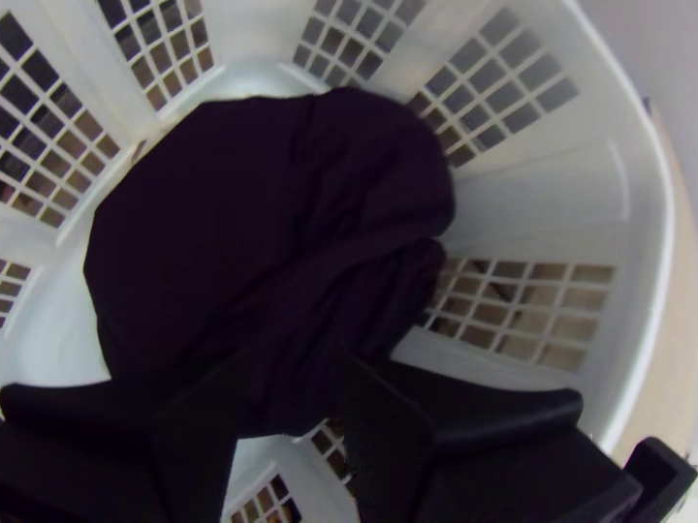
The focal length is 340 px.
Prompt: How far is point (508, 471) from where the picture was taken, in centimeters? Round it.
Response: 4 cm

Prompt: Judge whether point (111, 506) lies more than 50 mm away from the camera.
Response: No

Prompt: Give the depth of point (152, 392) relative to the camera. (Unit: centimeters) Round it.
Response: 5 cm

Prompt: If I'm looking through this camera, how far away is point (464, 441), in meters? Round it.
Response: 0.04 m

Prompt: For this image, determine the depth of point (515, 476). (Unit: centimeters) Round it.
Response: 4 cm

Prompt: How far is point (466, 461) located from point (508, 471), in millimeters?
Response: 7 mm

